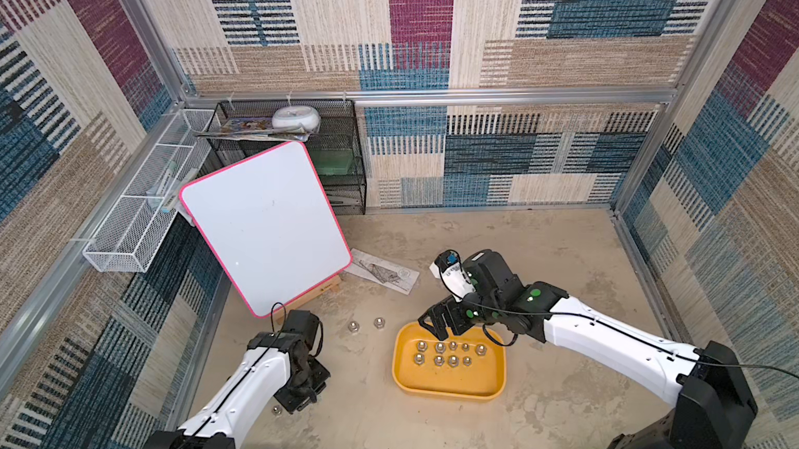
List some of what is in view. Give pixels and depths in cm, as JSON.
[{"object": "black mesh shelf rack", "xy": [247, 130], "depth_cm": 92.7}, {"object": "white round device", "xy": [302, 118], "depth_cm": 90.2}, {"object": "white wire basket", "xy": [126, 240], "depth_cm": 71.2}]
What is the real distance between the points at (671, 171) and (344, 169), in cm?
84.0
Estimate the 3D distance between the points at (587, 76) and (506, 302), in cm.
64.9
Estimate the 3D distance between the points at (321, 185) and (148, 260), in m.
0.389
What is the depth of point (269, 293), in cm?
92.7
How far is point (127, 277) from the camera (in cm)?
77.6
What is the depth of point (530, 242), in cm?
115.4
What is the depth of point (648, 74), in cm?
94.2
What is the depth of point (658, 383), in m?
0.458
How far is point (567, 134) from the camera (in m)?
1.074
